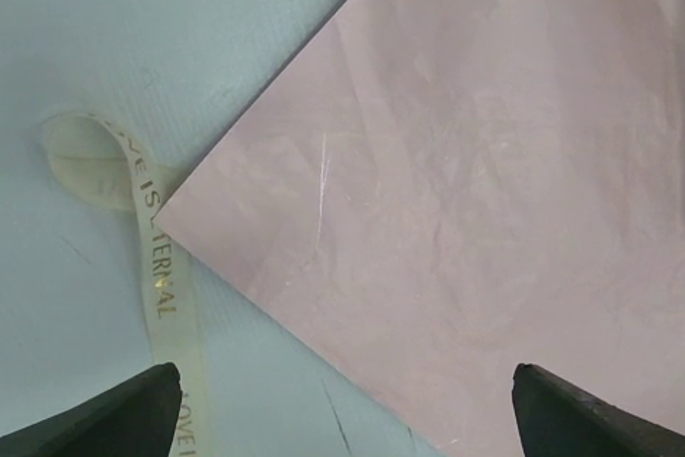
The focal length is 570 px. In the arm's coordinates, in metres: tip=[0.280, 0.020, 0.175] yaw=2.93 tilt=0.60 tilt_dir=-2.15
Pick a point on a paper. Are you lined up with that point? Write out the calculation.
Paper: at (465, 193)
Where the gripper would land if lowered vertically: (277, 249)
Gap right in the image ≈ 0.102 m
Gap up in the image ≈ 0.025 m
Image right, in the arm's axes = (cos(yaw), sin(yaw)) = (cos(2.93), sin(2.93)) = (-0.978, 0.210)
Image up, in the arm's axes = (-sin(yaw), cos(yaw)) = (-0.210, -0.978)
Move = gap right * image right + gap up * image up = 0.102 * (-0.978, 0.210) + 0.025 * (-0.210, -0.978) = (-0.105, -0.003) m
Target = tip + move = (0.280, 0.020) + (-0.105, -0.003) = (0.175, 0.017) m
Length of the move = sqrt((-0.105)^2 + (-0.003)^2) = 0.105 m
Lined up (within 0.02 m)? 0.105 >= 0.02, so no
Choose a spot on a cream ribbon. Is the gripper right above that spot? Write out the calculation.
Cream ribbon: at (127, 183)
Where the gripper would land if lowered vertically: (277, 249)
Gap right in the image ≈ -0.069 m
Gap up in the image ≈ 0.036 m
Image right, in the arm's axes = (cos(yaw), sin(yaw)) = (cos(2.93), sin(2.93)) = (-0.978, 0.210)
Image up, in the arm's axes = (-sin(yaw), cos(yaw)) = (-0.210, -0.978)
Move = gap right * image right + gap up * image up = -0.069 * (-0.978, 0.210) + 0.036 * (-0.210, -0.978) = (0.060, -0.050) m
Target = tip + move = (0.280, 0.020) + (0.060, -0.050) = (0.340, -0.030) m
Length of the move = sqrt(0.060^2 + (-0.050)^2) = 0.078 m
Lined up (within 0.02 m)? 0.078 >= 0.02, so no
